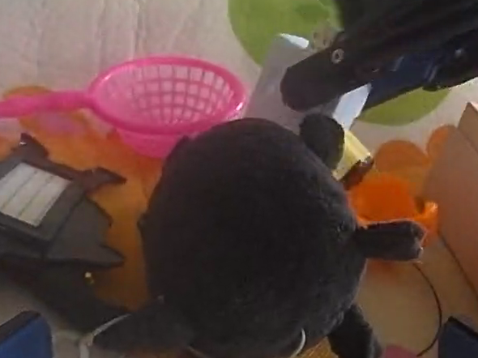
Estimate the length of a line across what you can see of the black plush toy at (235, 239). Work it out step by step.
Physical span ≈ 7.0 cm
Endpoints: (146, 208), (360, 283)
Apparent span = √((360 − 146)² + (283 − 208)²) = 227 px
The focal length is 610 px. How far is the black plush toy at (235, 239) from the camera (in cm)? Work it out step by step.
Distance from the camera = focal length × physical span / apparent span = 610 × 7.0 / 227 = 18.8 cm
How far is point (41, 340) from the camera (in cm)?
12.7
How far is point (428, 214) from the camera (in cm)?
27.3
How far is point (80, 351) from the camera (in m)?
0.179
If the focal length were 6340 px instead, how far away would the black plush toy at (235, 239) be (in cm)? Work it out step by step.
Distance from the camera = focal length × physical span / apparent span = 6340 × 7.0 / 227 = 195.5 cm
